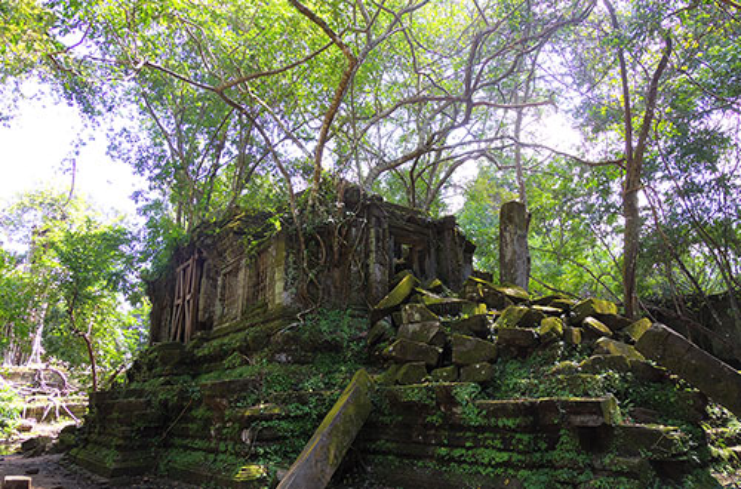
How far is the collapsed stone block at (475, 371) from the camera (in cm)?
555.1
